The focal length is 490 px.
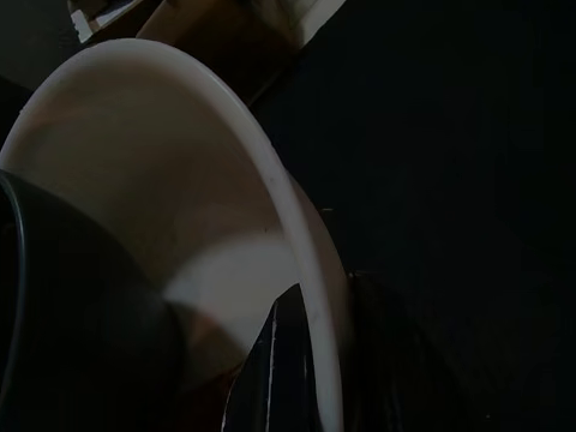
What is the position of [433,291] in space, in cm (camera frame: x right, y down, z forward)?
(21.9, 11.3, 73.0)

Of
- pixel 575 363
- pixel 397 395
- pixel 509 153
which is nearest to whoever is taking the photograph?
pixel 397 395

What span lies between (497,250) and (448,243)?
0.08 metres

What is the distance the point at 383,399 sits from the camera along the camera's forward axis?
6.9 centimetres

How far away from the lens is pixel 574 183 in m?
0.63

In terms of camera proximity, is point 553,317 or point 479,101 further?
point 479,101

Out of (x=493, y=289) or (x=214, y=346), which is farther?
(x=493, y=289)

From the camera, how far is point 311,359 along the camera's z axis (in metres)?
0.07

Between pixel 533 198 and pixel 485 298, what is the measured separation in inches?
5.93

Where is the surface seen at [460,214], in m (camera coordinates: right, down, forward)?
(0.261, -0.002, 0.738)

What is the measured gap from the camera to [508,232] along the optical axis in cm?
67.3

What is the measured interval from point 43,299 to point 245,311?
0.184 feet

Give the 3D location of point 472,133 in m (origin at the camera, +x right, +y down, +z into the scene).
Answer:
(0.290, -0.129, 0.766)

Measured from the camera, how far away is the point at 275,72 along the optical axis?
121.2 centimetres

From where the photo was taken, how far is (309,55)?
1160 millimetres

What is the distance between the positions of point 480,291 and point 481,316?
0.04 metres

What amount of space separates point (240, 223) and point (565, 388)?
1.903 ft

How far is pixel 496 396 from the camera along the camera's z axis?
618 mm

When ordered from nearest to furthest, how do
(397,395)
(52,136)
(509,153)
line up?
(397,395)
(52,136)
(509,153)

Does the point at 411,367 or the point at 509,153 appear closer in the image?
the point at 411,367

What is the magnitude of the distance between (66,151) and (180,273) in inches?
1.90

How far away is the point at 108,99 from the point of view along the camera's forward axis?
0.12 m

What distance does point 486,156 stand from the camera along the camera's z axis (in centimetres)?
73.4
